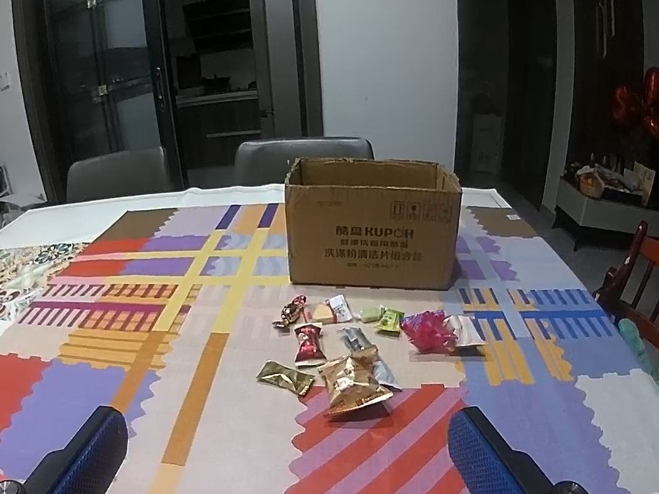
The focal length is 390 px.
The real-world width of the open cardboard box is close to 9.0 inches.
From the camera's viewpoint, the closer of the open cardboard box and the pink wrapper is the pink wrapper.
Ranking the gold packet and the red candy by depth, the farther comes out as the red candy.
